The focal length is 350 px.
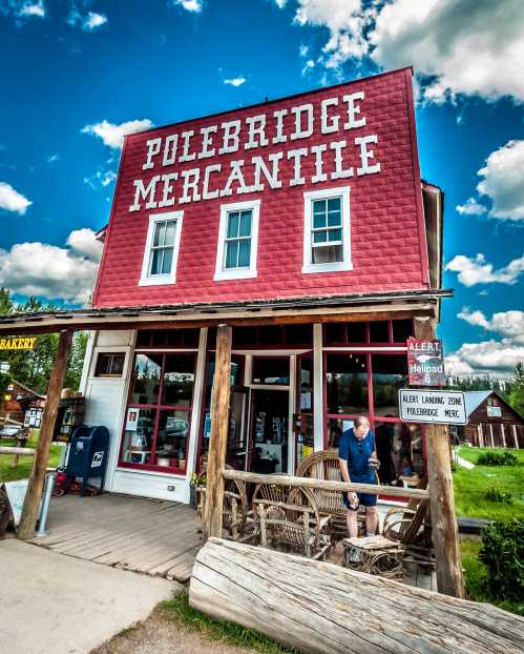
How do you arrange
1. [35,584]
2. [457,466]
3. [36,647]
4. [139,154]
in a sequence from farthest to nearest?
[457,466], [139,154], [35,584], [36,647]

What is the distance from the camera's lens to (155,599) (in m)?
3.62

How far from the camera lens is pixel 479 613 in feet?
8.97

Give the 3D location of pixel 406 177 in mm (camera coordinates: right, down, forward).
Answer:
(3099, -3200, 7430)

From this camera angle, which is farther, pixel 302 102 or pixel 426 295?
pixel 302 102

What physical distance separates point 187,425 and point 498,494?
9.12m

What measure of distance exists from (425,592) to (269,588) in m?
1.38

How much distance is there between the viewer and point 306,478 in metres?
4.09

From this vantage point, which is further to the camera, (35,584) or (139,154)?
(139,154)

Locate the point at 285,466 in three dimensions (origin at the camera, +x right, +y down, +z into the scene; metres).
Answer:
(0.53, 3.21, 8.01)

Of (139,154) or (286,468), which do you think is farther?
(139,154)

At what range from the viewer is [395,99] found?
796 cm

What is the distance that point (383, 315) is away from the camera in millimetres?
4160

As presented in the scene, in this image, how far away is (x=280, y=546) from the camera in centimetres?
427

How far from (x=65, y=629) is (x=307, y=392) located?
516cm

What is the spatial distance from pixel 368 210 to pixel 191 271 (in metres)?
4.35

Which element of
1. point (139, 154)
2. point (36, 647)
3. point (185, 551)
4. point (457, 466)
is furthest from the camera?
point (457, 466)

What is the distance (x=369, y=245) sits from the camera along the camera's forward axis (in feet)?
24.1

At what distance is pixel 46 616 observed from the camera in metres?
3.23

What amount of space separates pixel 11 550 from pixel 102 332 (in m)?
5.38

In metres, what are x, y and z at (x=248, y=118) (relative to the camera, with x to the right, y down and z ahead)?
(-0.36, -5.54, 9.23)

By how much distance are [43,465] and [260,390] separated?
4462 millimetres

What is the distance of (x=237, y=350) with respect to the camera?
8.01 m
